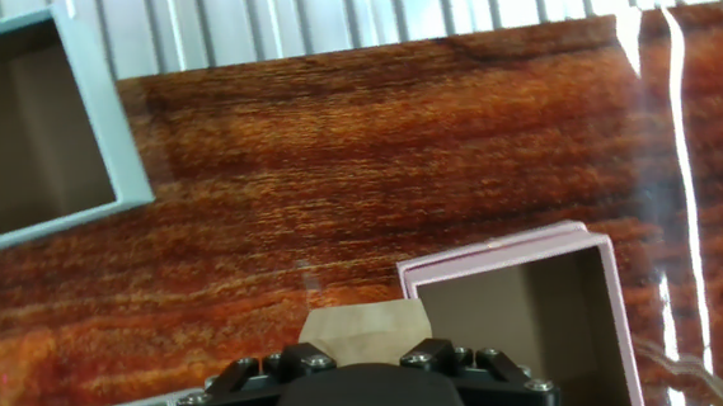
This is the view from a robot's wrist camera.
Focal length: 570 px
The camera sees point (216, 126) at a depth of 48cm.
Point (42, 358) appears at a camera distance of 48cm.
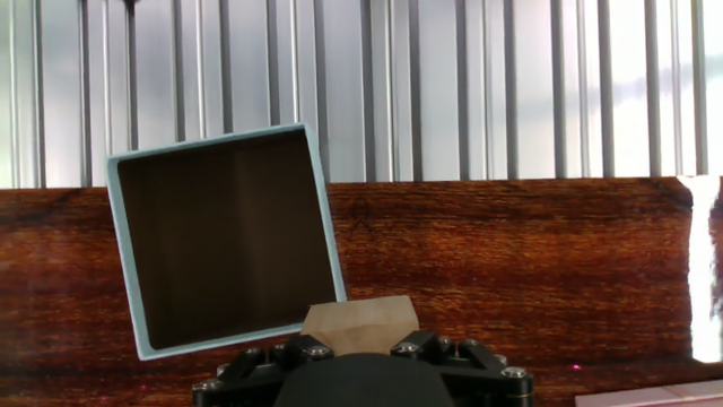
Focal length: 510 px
The camera sees point (305, 51) at a depth of 44cm.
Point (581, 122) appears at a camera distance of 43cm.
